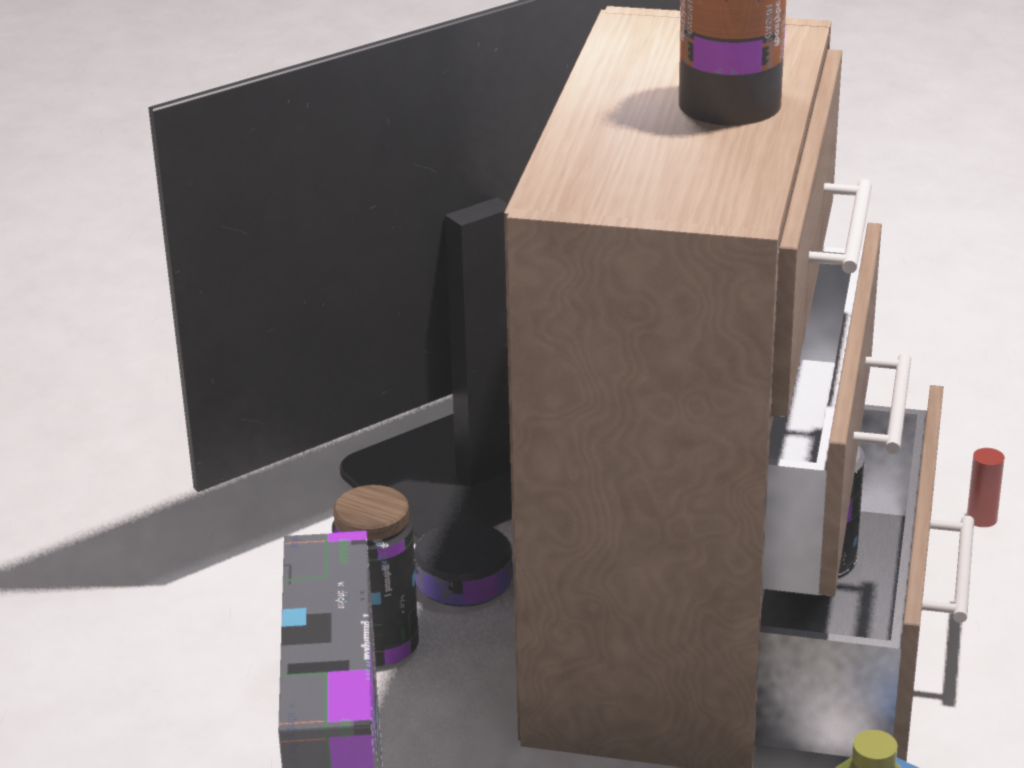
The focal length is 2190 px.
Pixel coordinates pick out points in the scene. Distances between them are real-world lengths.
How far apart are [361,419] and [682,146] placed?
49.2 centimetres

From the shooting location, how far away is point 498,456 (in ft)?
6.62

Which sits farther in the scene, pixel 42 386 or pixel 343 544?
pixel 42 386

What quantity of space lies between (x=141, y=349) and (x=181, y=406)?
0.12m

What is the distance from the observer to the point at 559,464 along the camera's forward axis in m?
1.58

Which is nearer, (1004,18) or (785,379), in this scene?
(785,379)

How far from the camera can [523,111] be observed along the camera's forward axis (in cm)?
189.4

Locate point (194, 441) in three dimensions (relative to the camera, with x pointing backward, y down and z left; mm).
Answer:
(-1838, 48, 266)

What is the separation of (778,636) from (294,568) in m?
0.40

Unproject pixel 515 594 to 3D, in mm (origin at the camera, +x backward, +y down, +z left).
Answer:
(-1655, 159, -3)

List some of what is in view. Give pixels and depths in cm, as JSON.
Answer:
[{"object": "cylinder", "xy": [985, 486], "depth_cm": 193.8}, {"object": "jar", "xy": [385, 565], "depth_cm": 175.3}]

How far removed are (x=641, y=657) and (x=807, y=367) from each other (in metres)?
0.35

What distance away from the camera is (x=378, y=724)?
1528mm

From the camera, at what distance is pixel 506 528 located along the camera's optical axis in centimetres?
197.5

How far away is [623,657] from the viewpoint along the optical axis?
1.66 m

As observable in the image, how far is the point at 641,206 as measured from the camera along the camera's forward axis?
1489 mm

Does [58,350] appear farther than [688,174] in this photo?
Yes

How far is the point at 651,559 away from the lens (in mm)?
1602
